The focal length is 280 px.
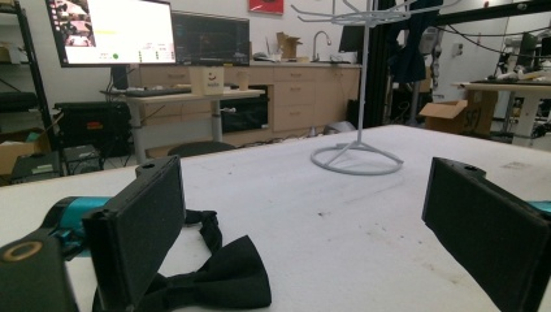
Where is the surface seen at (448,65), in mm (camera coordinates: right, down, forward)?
(2416, -1262, 3909)

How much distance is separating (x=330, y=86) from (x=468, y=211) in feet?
11.208

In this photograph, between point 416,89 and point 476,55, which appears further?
point 476,55

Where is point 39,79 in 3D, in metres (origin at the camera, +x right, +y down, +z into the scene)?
(-1.912, -0.616, 2.265)

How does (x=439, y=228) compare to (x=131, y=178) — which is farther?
(x=131, y=178)

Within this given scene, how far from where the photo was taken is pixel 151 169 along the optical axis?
8.7 centimetres

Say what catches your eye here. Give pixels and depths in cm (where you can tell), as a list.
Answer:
- bow tie [215, 278]
- rack [356, 155]: 46.7 cm

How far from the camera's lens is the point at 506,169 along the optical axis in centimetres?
40.6

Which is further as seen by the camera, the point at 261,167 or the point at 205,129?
the point at 205,129

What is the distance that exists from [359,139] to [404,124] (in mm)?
3430

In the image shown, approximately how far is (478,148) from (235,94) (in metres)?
1.306

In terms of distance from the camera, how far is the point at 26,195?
314 millimetres

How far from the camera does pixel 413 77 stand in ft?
1.313

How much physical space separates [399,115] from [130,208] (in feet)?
12.893

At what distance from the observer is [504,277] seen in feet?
0.212

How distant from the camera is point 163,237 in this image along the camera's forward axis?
0.082m

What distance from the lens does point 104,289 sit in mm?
61

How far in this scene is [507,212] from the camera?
0.209 ft
